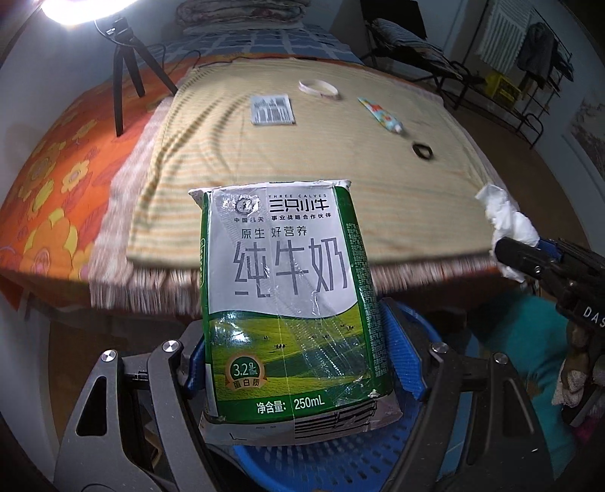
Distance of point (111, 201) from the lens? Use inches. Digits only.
7.7

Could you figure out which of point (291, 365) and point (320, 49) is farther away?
point (320, 49)

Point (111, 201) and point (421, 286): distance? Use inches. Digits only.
13.8

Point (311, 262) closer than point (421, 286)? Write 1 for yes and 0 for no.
1

